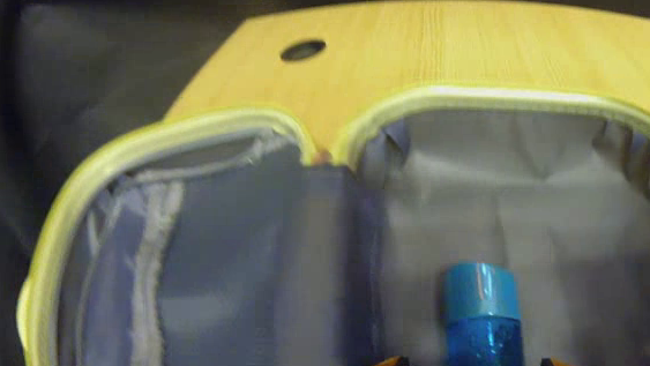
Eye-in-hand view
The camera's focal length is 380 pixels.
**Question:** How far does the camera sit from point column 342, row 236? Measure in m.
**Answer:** approximately 0.167 m

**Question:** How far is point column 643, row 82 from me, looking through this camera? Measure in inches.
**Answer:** approximately 10.7 in

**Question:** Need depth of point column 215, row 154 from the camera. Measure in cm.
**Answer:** approximately 26.8 cm

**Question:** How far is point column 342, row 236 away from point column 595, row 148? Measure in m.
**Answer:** approximately 0.180 m

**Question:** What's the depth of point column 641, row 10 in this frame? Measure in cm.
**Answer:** approximately 32.6 cm

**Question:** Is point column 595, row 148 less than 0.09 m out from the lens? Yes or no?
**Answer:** no

